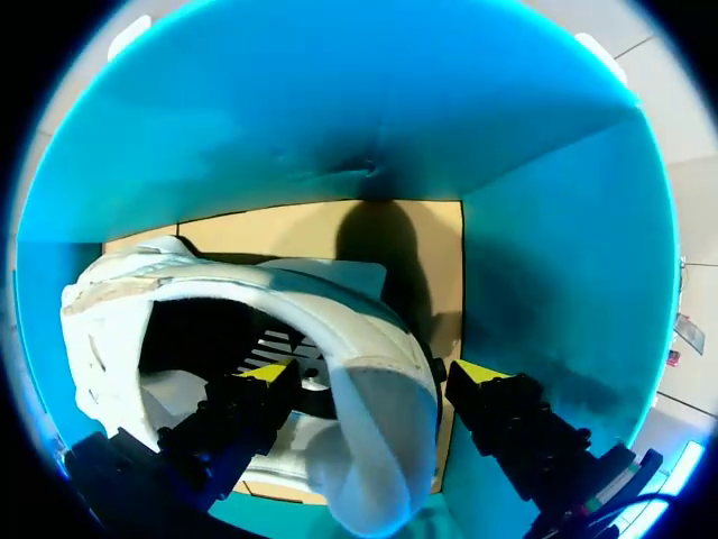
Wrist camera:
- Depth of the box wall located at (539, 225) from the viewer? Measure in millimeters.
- Approx. 79 millimeters
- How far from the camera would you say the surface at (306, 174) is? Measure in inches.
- Approx. 3.8 inches
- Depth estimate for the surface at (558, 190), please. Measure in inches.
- Approx. 2.5 inches
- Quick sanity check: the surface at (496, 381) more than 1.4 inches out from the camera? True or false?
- True
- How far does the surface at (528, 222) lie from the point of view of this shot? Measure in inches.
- Approx. 3.4 inches
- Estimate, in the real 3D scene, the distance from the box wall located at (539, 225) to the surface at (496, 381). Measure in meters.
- Approx. 0.065 meters
